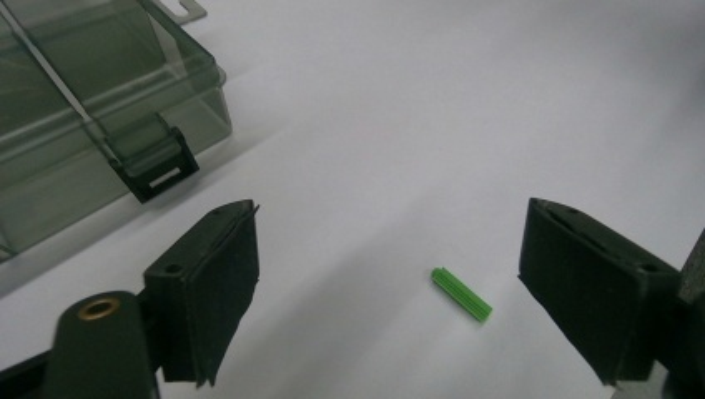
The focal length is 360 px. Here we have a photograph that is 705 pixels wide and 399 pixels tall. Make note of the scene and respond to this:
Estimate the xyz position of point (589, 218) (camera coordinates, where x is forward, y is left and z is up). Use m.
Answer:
(0.083, -0.054, -0.004)

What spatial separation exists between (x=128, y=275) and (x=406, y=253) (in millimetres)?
107

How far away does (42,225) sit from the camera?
0.429 feet

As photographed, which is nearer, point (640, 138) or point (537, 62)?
point (640, 138)

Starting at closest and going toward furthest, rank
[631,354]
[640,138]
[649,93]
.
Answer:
1. [631,354]
2. [640,138]
3. [649,93]

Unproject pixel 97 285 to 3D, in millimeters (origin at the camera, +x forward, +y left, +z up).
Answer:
(131, 94, -31)

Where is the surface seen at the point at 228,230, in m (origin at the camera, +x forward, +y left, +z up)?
(0.079, 0.027, -0.007)

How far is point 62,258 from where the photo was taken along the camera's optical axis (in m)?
0.135

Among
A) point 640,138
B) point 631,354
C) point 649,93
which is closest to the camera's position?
point 631,354

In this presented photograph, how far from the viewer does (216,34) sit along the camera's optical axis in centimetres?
21.2

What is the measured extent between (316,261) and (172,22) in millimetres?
122

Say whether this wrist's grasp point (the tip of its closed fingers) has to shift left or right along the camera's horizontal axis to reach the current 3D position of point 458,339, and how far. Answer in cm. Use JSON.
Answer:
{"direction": "right", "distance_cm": 2.9}

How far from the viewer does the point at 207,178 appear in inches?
6.26

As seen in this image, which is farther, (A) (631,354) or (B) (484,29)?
(B) (484,29)

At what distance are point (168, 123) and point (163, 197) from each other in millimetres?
34

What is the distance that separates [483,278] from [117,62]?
19.4cm

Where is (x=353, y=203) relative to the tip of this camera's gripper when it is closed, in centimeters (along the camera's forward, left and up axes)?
(4.5, 0.9, 0.6)

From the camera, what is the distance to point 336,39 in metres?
0.219

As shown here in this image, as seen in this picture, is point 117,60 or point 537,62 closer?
point 117,60

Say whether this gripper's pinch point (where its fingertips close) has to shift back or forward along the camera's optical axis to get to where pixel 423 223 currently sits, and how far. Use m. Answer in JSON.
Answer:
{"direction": "forward", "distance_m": 0.043}

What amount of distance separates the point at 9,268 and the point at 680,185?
29.7 cm

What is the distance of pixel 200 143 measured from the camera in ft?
0.524

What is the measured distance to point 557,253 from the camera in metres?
0.082

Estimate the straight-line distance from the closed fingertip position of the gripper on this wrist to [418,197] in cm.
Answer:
5.4

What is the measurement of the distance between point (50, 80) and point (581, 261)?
209mm

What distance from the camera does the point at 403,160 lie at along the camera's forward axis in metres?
0.174

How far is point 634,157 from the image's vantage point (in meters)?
0.188
